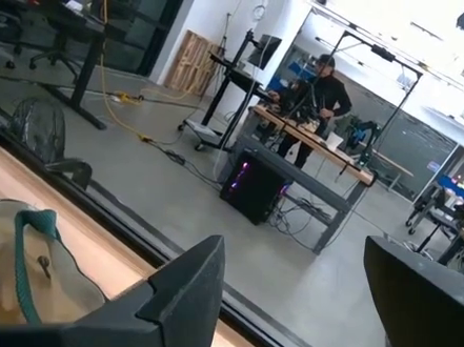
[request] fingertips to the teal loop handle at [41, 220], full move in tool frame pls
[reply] 7.2 inches to the left / 2.2 inches down / 5.3 inches forward.
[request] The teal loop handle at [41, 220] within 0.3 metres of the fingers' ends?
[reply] Yes.
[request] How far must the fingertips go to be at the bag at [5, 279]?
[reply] Approximately 11.5 inches.
